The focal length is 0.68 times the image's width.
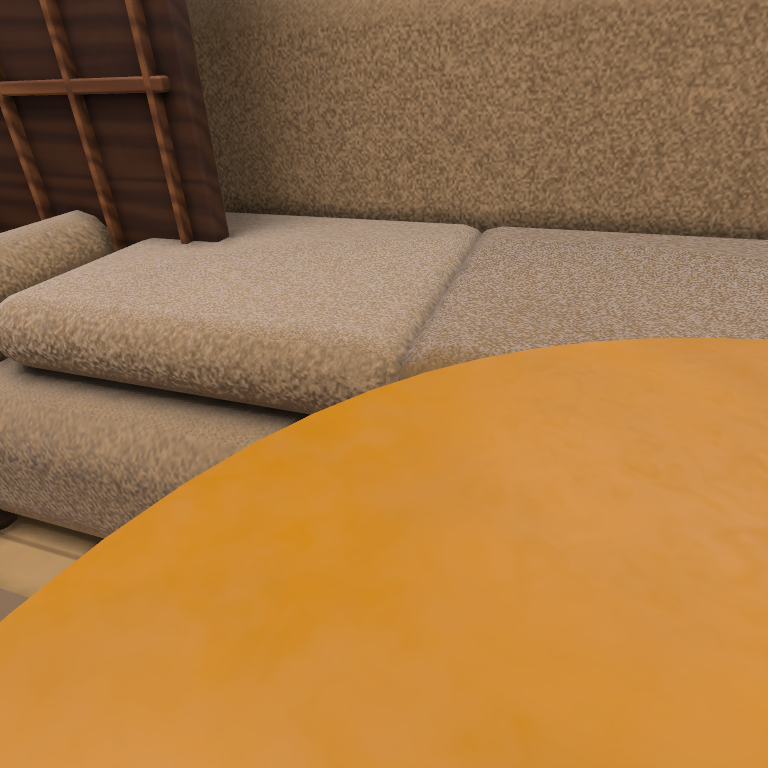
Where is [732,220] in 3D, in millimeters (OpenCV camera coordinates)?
(667, -313, 1024)

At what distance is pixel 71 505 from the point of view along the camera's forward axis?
2.856 ft

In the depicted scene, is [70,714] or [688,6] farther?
[688,6]

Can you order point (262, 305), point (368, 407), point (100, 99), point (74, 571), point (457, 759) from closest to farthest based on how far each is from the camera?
1. point (457, 759)
2. point (74, 571)
3. point (368, 407)
4. point (262, 305)
5. point (100, 99)

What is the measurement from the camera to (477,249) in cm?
101.0

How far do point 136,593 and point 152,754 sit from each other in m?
0.103

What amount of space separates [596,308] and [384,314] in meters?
0.294

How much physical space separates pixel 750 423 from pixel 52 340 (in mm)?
905

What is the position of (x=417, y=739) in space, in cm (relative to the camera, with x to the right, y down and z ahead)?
(1.6, 17.4, 26.1)

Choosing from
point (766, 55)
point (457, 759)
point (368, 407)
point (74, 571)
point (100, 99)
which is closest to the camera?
point (457, 759)

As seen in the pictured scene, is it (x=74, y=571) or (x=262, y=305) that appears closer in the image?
(x=74, y=571)

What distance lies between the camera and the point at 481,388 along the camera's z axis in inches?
21.09

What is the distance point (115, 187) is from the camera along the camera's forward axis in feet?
3.602

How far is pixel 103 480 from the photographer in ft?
2.645

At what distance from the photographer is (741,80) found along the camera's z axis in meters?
0.917

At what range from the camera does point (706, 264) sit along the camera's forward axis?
87.7 centimetres

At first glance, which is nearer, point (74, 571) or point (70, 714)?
point (70, 714)

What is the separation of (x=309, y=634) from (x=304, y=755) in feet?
0.209

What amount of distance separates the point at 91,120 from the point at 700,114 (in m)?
1.138

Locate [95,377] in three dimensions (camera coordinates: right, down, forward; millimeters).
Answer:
(-467, -11, 866)

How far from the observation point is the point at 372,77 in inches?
43.34

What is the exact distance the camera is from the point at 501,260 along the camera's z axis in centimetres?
93.0

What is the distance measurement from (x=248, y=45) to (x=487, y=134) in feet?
1.807
